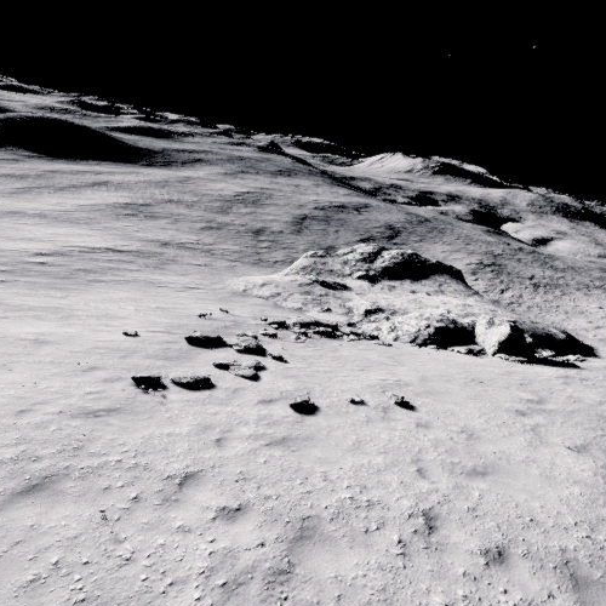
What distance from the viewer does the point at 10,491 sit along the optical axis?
580 cm

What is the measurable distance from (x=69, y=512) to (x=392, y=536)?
4773 millimetres

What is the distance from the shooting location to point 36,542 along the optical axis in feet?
16.5

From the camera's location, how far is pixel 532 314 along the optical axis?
44.5 m

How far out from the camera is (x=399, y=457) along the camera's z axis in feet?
27.2

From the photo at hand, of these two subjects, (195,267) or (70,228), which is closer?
(195,267)

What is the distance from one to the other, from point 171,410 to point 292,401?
2.94 meters

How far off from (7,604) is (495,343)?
21.6m

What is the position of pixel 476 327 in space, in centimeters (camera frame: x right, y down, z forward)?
(1047, 149, 2325)

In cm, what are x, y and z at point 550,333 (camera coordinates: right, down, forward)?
(1796, 223, 2797)

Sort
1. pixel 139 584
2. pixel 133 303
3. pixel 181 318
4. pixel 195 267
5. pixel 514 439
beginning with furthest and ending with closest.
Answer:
pixel 195 267 > pixel 133 303 > pixel 181 318 > pixel 514 439 > pixel 139 584

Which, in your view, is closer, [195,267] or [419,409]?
[419,409]

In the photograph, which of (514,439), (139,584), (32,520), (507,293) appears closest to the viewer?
(139,584)

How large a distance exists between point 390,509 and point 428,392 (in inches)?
256

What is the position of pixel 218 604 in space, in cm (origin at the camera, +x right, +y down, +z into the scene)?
(-99, 354, 459)

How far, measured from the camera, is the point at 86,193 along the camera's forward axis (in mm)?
71137

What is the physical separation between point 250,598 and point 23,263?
27.9 meters

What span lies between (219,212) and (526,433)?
66.8 metres

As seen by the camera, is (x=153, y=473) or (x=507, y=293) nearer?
(x=153, y=473)

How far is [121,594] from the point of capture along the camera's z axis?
4.54 metres

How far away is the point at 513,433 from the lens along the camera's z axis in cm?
1031

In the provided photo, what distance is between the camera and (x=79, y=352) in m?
12.1

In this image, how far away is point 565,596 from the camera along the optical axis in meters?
5.46
